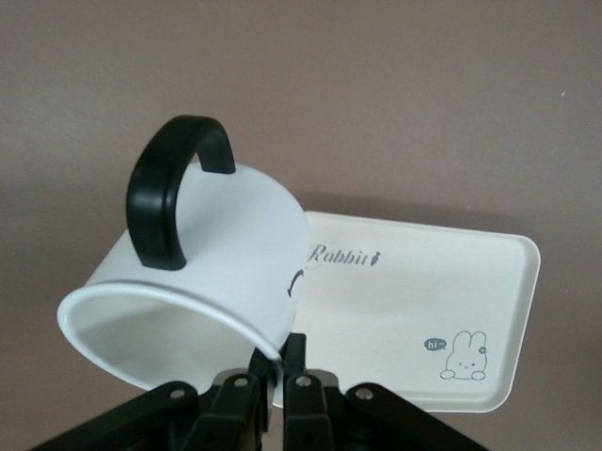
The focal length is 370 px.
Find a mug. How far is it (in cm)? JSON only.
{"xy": [193, 290], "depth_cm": 11.7}
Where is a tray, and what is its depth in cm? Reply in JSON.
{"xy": [415, 309], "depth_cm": 41.3}
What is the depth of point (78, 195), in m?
0.35
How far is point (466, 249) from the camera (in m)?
0.41
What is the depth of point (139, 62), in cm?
33.6
